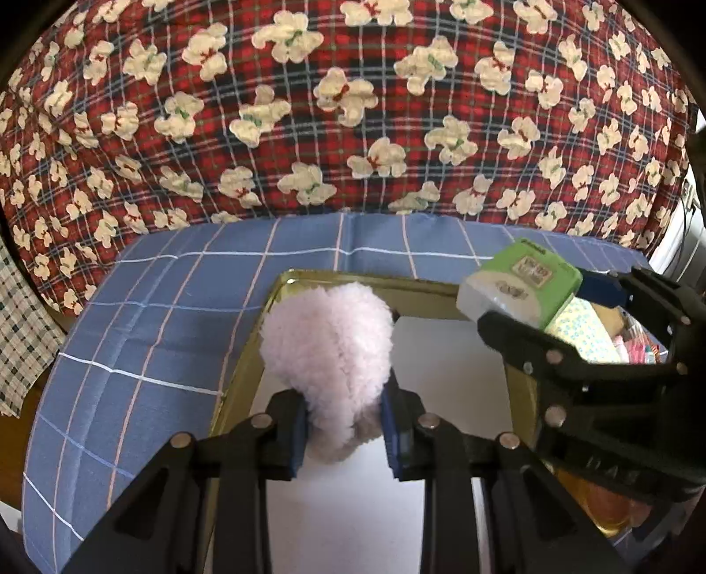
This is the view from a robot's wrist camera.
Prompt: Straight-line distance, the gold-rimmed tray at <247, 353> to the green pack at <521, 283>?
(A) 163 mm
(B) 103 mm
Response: (A) 163 mm

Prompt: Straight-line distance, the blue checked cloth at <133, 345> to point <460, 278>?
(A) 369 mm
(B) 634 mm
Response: (A) 369 mm

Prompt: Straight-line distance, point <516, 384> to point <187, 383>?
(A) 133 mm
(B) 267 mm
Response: (B) 267 mm

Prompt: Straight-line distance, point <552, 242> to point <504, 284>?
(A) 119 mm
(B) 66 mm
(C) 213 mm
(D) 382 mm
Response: (D) 382 mm

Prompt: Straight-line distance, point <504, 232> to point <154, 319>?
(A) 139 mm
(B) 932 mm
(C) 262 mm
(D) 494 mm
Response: (D) 494 mm

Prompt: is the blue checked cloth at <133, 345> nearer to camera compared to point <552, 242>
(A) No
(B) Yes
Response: (B) Yes

